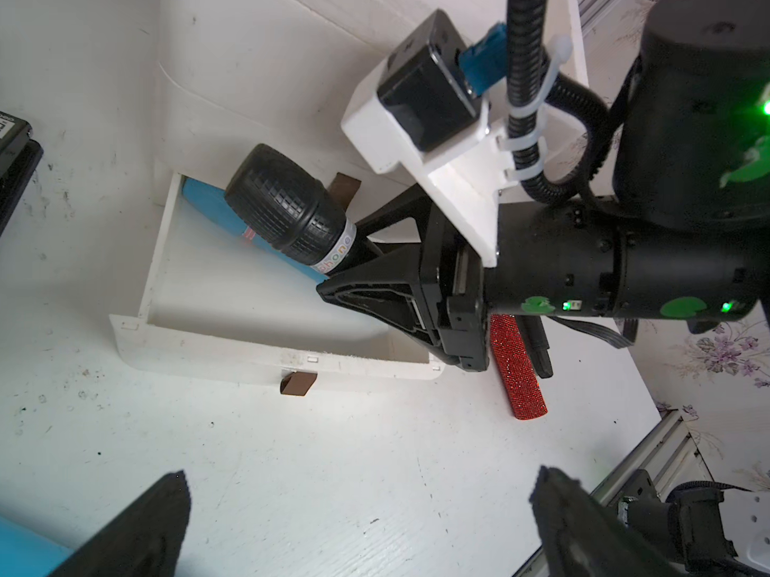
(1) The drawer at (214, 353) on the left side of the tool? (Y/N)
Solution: Y.
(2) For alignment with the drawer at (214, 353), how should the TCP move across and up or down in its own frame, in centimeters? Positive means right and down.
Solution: -10.2, 5.9
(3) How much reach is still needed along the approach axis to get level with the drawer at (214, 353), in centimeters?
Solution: 13.4
